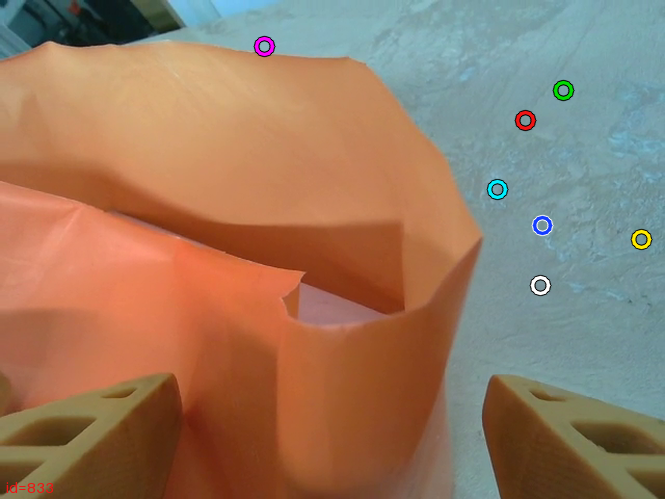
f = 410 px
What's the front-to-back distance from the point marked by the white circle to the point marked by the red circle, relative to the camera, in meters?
0.048 m
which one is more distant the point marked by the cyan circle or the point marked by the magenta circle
the point marked by the magenta circle
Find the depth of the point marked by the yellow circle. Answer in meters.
0.215 m
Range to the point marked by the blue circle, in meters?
0.238 m
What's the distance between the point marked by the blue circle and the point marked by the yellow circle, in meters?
0.048 m
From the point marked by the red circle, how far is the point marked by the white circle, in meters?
0.118 m
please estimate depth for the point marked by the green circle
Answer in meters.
0.271 m
